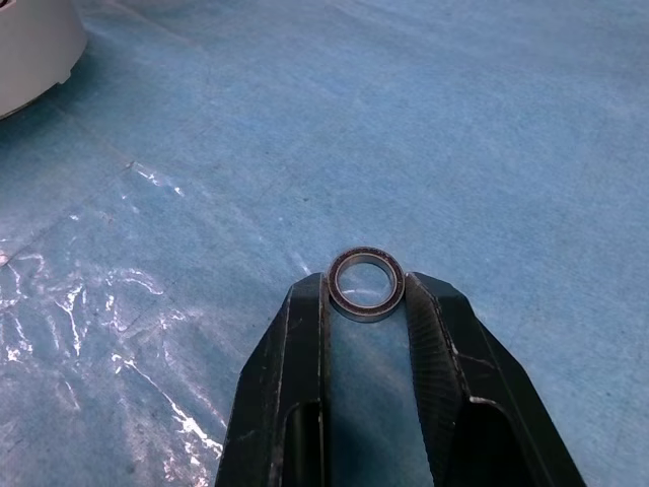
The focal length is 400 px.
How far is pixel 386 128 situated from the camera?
14.3 centimetres

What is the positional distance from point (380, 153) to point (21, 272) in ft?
0.374

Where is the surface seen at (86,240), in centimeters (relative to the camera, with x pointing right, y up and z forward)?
(-6.7, 0.1, 11.6)

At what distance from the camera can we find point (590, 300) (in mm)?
108

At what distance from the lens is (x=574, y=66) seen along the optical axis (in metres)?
0.166

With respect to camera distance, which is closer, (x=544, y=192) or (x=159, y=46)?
(x=544, y=192)

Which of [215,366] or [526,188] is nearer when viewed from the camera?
[215,366]

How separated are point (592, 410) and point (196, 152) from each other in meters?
0.133

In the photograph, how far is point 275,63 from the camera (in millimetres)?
163

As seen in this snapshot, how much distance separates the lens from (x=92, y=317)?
10.4 centimetres

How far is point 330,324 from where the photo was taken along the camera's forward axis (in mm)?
101

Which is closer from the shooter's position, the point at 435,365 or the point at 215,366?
the point at 435,365

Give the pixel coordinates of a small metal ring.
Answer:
[364,282]

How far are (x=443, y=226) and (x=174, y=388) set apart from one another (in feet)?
0.282

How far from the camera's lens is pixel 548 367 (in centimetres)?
9.7

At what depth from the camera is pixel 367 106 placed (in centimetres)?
15.0

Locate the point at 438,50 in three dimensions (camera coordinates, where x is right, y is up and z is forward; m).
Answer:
(0.053, 0.084, 0.171)

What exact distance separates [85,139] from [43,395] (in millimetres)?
86
